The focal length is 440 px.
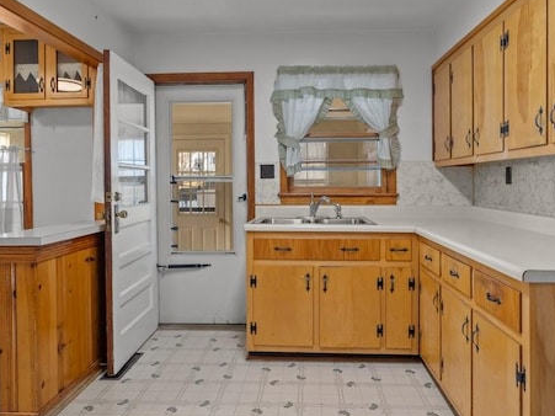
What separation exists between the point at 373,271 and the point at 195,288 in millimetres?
1553

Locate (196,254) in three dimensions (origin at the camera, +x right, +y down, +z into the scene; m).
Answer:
(-0.67, 0.38, 3.68)

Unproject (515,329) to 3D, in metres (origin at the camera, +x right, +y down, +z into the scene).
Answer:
(0.80, 0.40, 1.49)

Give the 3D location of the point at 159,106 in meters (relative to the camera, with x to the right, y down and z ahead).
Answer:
(-0.97, -0.84, 3.62)

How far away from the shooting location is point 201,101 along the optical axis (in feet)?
11.9

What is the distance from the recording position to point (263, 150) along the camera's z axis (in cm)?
350

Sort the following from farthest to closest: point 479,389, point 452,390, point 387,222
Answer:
point 387,222
point 452,390
point 479,389

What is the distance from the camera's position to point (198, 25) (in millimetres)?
3269

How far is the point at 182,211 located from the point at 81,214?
2.50ft

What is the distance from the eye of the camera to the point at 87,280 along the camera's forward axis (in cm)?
273

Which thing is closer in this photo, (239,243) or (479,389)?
(479,389)

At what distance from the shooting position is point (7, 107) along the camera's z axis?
3.44 m

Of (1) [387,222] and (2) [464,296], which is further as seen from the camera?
(1) [387,222]

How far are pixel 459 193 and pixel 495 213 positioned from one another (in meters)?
0.49

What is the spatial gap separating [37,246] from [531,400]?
2.14 meters

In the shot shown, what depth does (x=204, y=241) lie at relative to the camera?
368 cm

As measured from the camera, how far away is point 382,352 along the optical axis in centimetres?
291

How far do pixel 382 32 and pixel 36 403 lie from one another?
10.7ft

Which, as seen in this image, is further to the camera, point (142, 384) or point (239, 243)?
point (239, 243)

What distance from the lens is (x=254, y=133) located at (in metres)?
3.48

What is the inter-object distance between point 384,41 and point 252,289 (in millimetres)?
2137

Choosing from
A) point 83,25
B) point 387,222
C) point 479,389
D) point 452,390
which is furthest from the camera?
point 387,222

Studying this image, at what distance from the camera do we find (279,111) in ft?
11.3
